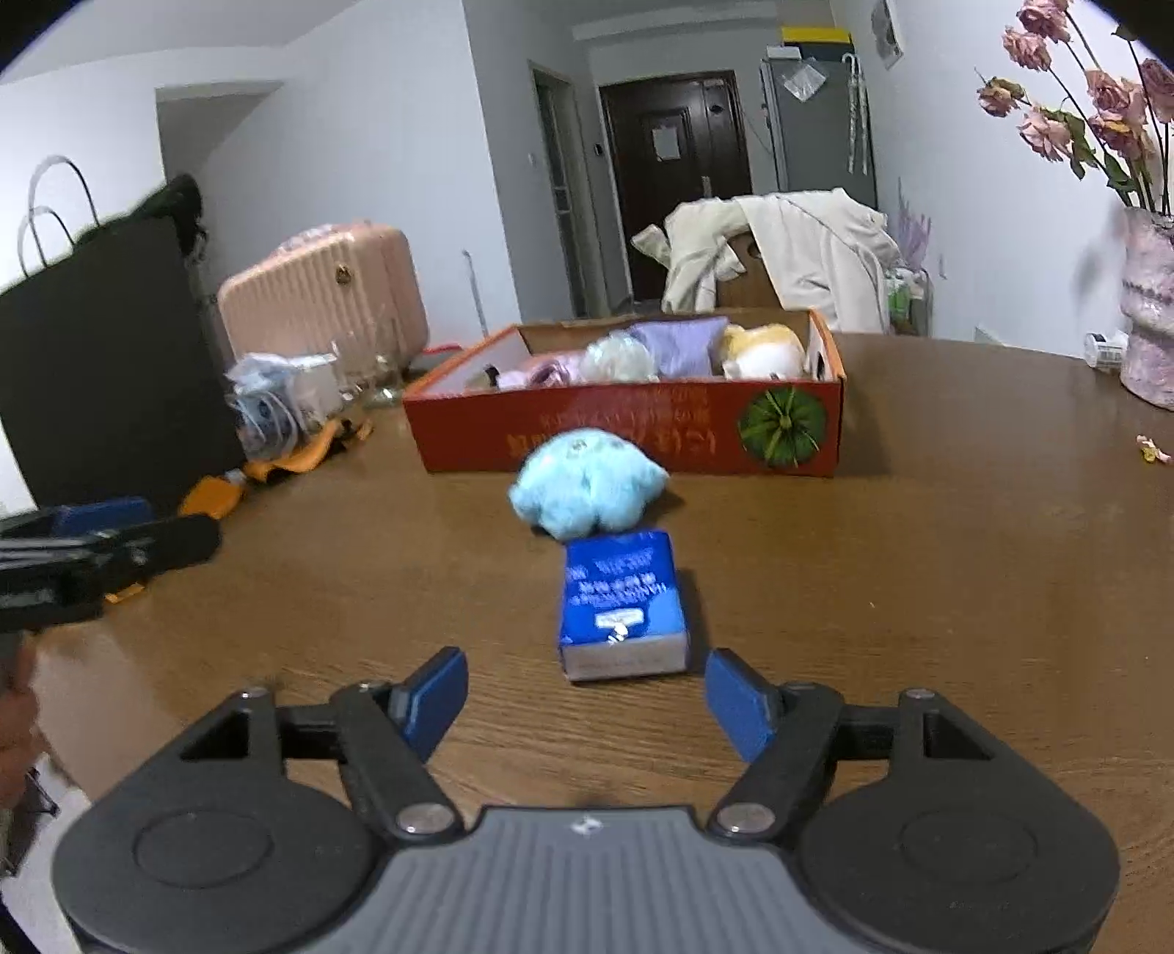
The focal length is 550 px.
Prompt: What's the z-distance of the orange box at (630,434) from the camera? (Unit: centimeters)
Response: 36.9

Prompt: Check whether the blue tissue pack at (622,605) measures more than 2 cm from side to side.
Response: yes

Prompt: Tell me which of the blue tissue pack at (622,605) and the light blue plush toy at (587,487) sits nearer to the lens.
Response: blue tissue pack

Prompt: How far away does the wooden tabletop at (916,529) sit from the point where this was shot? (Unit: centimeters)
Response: 28.4

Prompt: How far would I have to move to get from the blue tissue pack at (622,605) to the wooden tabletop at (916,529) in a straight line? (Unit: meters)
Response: 0.189

